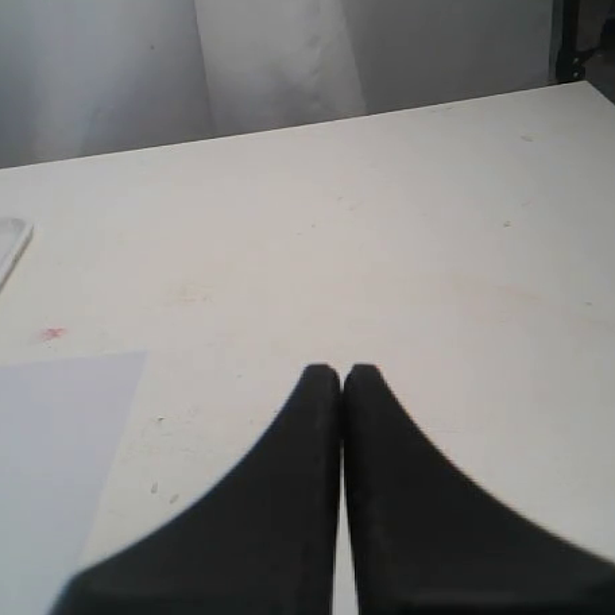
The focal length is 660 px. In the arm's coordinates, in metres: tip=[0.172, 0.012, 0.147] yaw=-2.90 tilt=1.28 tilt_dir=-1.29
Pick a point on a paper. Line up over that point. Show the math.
Paper: at (7, 448)
Spot straight below the gripper: below the image
Offset right in the image ≈ -0.193 m
Offset up in the image ≈ 0.150 m
Image right, in the arm's axes = (cos(yaw), sin(yaw)) = (cos(-2.90), sin(-2.90)) = (-0.971, -0.239)
Image up, in the arm's axes = (-sin(yaw), cos(yaw)) = (0.239, -0.971)
Move = offset right × image right + offset up × image up = -0.193 × (-0.971, -0.239) + 0.150 × (0.239, -0.971) = (0.223, -0.100) m
Goal = tip + move = (0.172, 0.012) + (0.223, -0.100) = (0.395, -0.088) m
Length of the move = √(0.223² + (-0.100)²) = 0.244 m
Already lined up (within 0.02 m)? 0.244 ≥ 0.02, so no
